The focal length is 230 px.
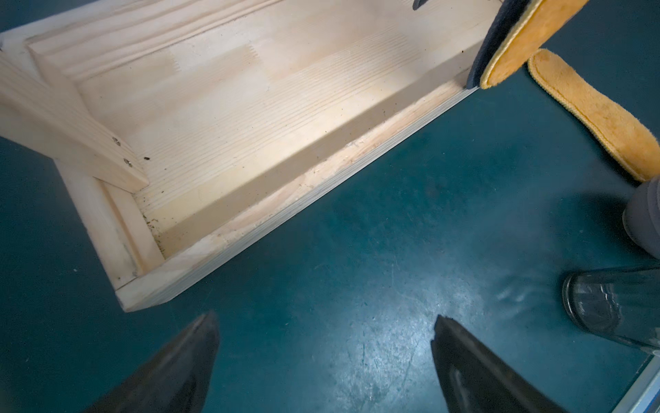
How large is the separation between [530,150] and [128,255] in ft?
1.378

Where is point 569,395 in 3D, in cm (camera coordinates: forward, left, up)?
(22.2, -23.3, -17.6)

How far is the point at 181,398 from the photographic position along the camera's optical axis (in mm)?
74

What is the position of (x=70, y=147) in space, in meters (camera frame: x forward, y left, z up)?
(0.146, 0.162, 0.030)

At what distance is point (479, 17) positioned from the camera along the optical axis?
1.077ft

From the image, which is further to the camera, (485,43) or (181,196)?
(181,196)

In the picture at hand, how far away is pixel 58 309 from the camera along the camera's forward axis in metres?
0.185

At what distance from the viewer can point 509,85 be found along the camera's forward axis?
309 millimetres

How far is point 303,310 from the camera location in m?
0.210

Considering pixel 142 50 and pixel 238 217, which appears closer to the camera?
pixel 238 217

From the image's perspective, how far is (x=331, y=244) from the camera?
0.227 meters

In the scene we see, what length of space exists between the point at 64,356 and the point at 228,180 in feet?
0.575

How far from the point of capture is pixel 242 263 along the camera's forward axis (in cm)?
21.2

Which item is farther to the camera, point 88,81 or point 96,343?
point 88,81

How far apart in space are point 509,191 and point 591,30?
0.321m

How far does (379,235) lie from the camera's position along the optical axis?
9.28 inches

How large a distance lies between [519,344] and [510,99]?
0.891ft
